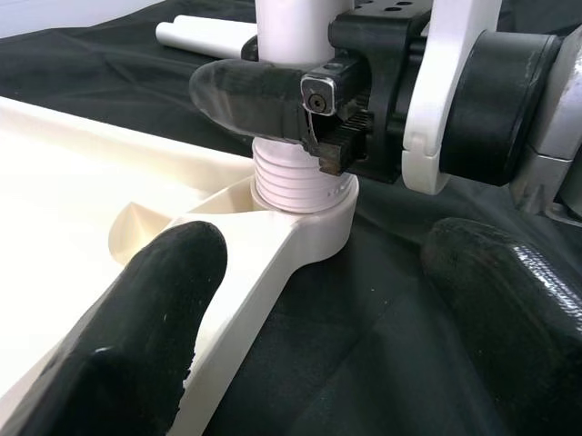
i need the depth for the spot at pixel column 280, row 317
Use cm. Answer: 17.6 cm
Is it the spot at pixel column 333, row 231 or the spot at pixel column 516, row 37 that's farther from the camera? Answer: the spot at pixel column 333, row 231
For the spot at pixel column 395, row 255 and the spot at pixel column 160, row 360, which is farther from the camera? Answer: the spot at pixel column 395, row 255
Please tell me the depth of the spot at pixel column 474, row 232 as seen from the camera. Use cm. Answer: 8.3 cm
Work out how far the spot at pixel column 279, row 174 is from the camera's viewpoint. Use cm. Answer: 16.4 cm
